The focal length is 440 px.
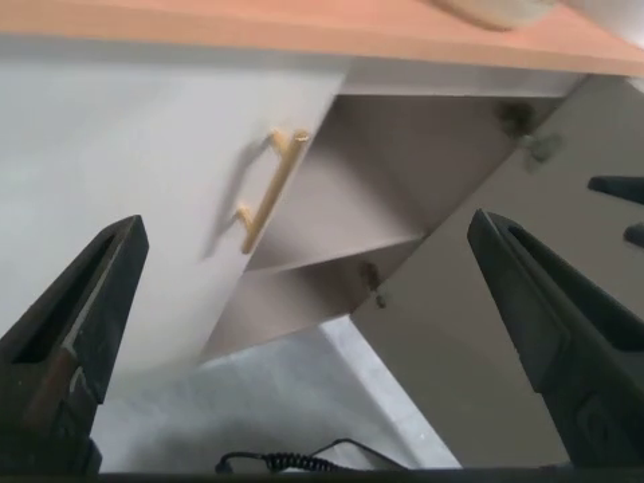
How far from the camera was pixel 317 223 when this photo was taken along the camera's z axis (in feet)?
2.168

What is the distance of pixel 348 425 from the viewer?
3.150 feet

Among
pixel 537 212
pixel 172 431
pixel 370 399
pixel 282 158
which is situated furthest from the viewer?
pixel 370 399

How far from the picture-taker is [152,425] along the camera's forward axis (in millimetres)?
776

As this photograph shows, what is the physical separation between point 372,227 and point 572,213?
26.8 centimetres

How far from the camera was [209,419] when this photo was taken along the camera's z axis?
83.1 centimetres

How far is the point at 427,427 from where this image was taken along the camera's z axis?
104.1cm

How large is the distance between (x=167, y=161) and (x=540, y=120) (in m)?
0.487

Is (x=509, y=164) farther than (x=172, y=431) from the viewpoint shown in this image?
No

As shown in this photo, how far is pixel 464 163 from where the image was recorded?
0.666 m

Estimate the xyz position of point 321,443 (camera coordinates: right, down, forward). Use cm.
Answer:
(-0.3, 42.1, 90.5)

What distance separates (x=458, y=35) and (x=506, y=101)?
0.356m

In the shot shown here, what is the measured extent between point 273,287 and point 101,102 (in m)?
0.686

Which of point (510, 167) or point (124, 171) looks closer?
point (124, 171)

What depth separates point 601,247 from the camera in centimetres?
56.5

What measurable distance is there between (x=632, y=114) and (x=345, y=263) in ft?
1.768

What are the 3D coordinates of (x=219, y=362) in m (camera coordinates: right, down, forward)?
(-0.218, 0.257, 0.902)

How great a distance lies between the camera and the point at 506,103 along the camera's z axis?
0.605m

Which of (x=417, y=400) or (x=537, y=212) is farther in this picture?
(x=417, y=400)

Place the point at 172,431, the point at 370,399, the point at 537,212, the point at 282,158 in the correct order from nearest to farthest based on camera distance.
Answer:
the point at 282,158 < the point at 537,212 < the point at 172,431 < the point at 370,399

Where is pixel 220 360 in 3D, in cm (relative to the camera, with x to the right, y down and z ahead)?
(-21.6, 25.2, 90.5)

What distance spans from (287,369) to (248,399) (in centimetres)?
11.7

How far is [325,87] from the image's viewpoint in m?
0.303
